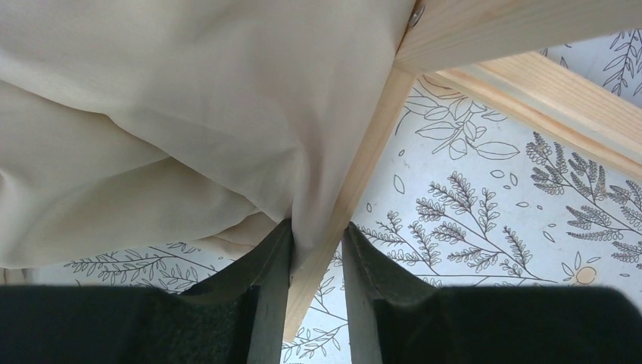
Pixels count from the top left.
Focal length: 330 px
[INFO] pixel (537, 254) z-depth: 164 mm
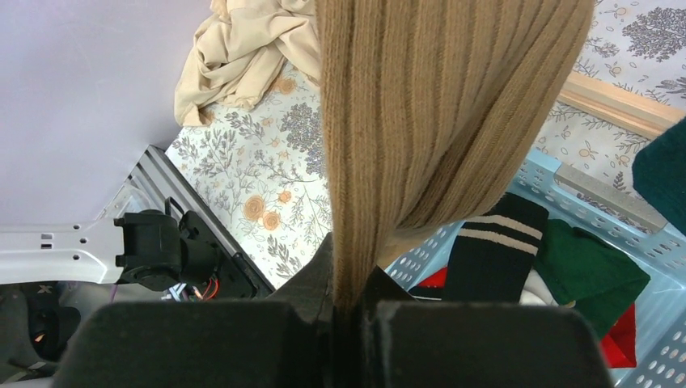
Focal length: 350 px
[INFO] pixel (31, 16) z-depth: 474 mm
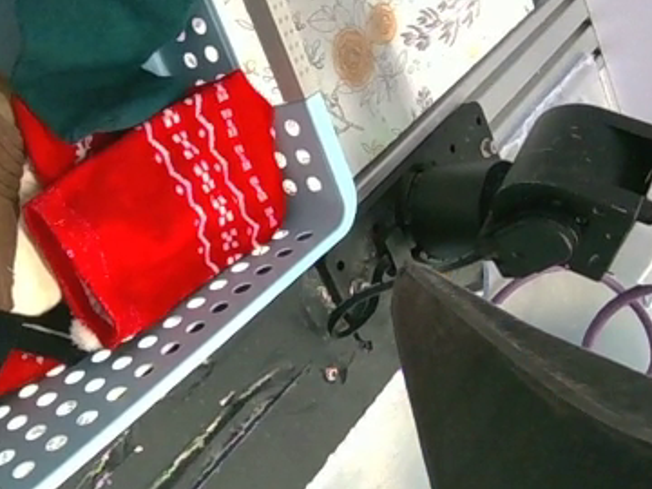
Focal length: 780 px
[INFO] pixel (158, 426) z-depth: 395 mm
